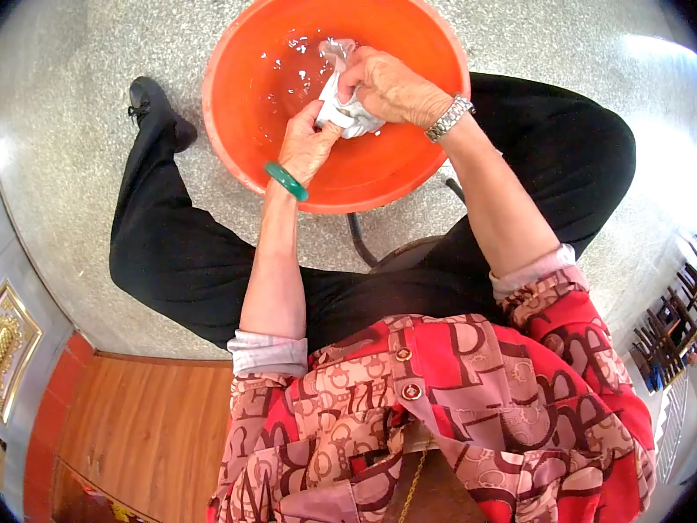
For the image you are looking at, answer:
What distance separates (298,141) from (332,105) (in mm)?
61

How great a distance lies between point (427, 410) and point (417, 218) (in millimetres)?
579

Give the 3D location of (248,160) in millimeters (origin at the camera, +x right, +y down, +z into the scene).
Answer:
(-150, -152, 365)

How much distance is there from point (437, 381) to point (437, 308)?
0.457 ft

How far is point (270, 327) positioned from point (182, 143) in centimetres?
42.9

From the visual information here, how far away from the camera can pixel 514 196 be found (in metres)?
0.198

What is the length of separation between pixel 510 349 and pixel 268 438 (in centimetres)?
18.5

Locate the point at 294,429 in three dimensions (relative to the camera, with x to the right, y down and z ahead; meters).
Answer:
(-0.040, 0.126, 0.169)

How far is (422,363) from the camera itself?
17.4cm

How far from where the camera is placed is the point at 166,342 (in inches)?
35.39

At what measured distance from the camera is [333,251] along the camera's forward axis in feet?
2.344

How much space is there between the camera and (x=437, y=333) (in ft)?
0.641

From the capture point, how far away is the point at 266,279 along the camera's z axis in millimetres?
274

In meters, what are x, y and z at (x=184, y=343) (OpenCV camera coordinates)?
(-0.674, 0.339, 0.923)

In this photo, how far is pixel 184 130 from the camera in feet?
1.452

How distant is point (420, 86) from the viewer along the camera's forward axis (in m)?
0.195

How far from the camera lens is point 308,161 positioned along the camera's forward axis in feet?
0.894
